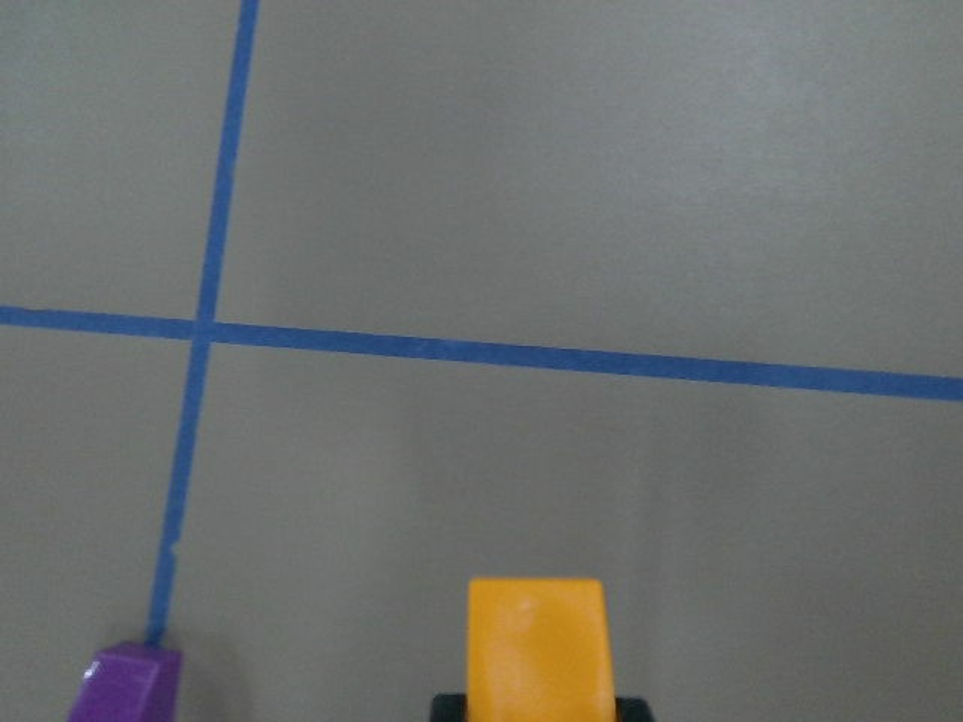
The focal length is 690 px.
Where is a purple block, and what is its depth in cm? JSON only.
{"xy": [128, 685], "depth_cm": 30.2}
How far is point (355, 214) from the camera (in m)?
0.340
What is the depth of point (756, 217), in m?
0.319
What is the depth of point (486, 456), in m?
0.314
